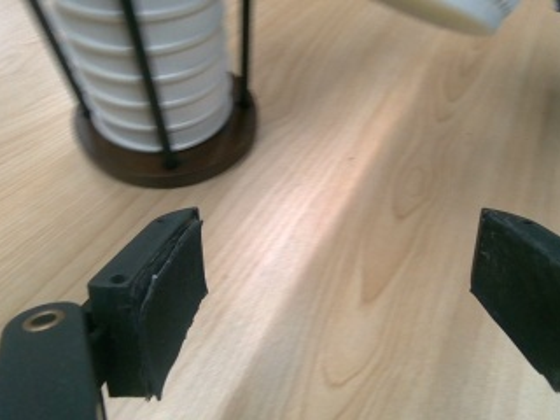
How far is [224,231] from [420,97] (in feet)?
0.605

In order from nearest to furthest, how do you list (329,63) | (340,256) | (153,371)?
(153,371) < (340,256) < (329,63)

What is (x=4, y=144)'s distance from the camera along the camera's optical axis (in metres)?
0.222

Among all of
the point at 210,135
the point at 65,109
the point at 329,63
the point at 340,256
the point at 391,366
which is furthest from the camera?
the point at 329,63

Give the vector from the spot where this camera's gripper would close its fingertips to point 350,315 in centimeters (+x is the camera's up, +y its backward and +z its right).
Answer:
(-4.2, -6.4, 1.8)

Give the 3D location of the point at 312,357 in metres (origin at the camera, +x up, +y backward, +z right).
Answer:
(-0.064, -0.165, 0.014)

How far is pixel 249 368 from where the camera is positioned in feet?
0.527

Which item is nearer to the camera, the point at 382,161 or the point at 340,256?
the point at 340,256

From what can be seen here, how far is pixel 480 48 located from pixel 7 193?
0.372m

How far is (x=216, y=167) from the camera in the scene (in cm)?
21.5

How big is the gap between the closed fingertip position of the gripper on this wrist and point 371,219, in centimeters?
10.4

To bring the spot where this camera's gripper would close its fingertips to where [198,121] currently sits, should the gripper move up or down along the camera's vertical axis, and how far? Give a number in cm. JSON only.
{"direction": "up", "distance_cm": 5.5}

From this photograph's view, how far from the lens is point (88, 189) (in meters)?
0.209

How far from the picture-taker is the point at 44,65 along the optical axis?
10.47 inches

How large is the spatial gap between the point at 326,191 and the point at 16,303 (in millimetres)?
159

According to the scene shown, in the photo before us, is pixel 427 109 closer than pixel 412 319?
No

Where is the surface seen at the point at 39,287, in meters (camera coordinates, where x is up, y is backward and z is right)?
(-0.035, -0.175, -0.108)

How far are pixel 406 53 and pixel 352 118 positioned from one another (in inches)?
4.14

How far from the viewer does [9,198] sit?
20.2cm

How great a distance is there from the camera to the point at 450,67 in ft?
1.008

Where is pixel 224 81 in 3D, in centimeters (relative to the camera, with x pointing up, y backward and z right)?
(7.0, -20.9, -3.0)

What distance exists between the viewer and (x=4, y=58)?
26.7cm

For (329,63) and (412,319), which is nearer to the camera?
(412,319)

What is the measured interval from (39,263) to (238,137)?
0.120m

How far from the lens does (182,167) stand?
20.9 cm

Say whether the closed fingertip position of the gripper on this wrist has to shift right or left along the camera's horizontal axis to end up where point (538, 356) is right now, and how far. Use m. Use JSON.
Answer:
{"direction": "right", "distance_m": 0.038}
